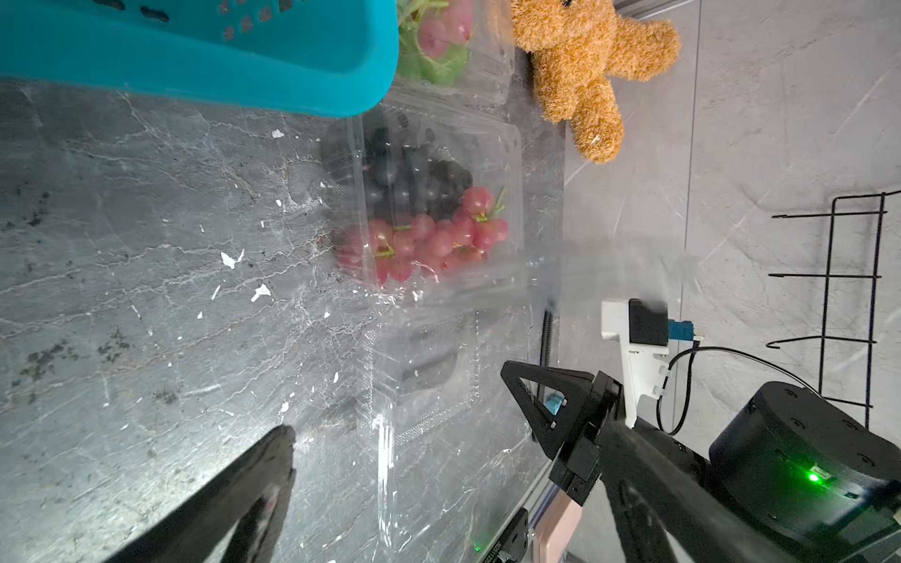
Q1. Seen in this image, does the gripper lie left or right of the teal basket located at (145, 49)?
A1. right

Q2. As the image shows it, is the teal basket located at (145, 49) left or right of the container located at (455, 57)?
A2. left

Q3. Suppose the container located at (455, 57) doesn't move. Would the teal basket located at (145, 49) have to travel farther from the camera or closer to the camera to reach it?
A3. farther

